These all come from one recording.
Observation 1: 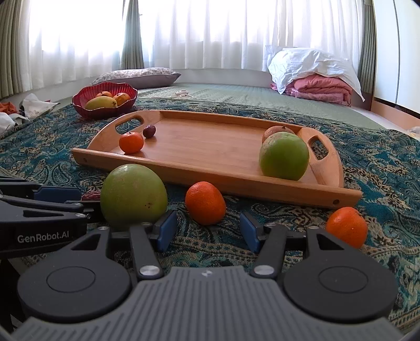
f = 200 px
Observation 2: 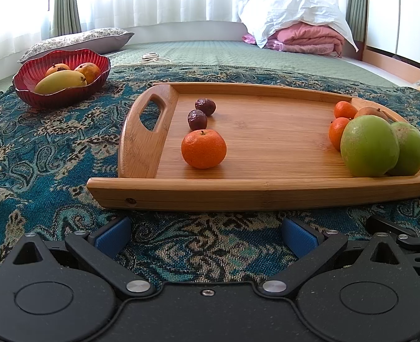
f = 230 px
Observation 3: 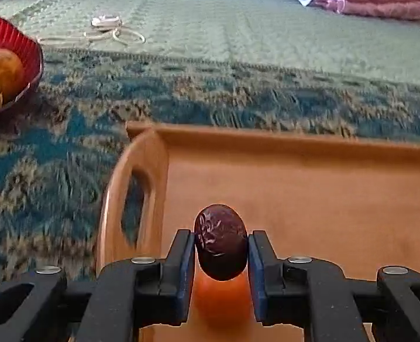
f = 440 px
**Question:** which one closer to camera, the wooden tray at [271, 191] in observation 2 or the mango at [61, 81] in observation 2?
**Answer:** The wooden tray.

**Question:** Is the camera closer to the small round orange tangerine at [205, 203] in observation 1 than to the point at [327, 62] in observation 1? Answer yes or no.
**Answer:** Yes.

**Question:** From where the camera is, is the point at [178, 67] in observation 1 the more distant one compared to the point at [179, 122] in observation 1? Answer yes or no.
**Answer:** Yes.

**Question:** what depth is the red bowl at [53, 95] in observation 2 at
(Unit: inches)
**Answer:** Around 12.5 inches.

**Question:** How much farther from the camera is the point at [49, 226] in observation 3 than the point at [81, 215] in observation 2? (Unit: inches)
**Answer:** 5.9 inches.

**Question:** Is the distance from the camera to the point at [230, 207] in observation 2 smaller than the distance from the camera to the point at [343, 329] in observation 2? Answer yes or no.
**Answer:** No.

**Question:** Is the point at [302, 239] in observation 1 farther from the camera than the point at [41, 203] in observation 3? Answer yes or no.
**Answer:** No.

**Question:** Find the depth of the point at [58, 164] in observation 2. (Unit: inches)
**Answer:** Around 8.0 inches.

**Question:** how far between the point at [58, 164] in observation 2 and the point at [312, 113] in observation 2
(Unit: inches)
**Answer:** Around 13.0 inches.

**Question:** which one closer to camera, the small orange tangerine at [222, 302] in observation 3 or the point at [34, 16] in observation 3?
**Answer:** The small orange tangerine at [222, 302] in observation 3.

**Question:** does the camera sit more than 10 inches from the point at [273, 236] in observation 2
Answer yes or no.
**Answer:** No.

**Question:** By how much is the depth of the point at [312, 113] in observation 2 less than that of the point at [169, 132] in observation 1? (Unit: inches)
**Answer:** 2.0 inches.

